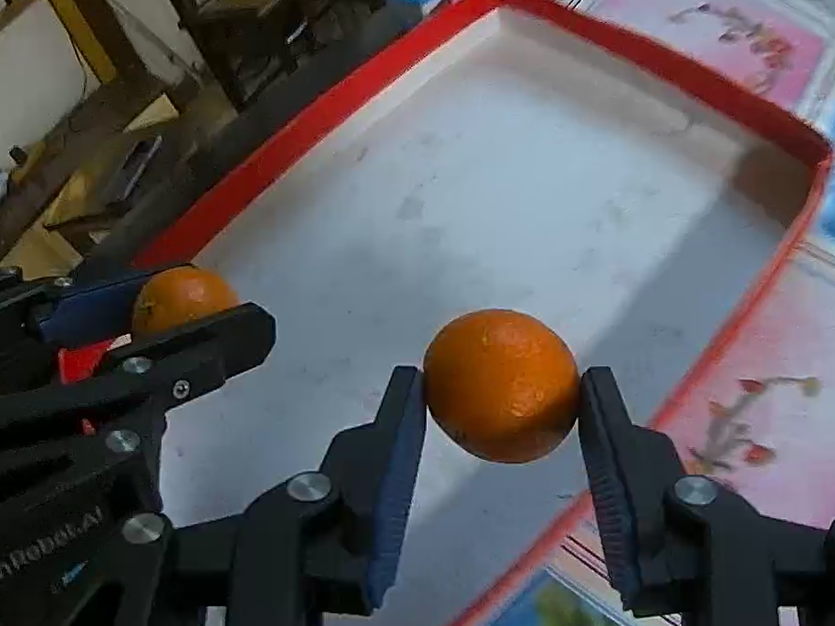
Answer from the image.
Does the orange at pixel (502, 381) have a width larger than 0.8 in?
yep

Tell me the distance from the viewpoint to the orange at pixel (502, 381). Roughly is fine.
approximately 4 in

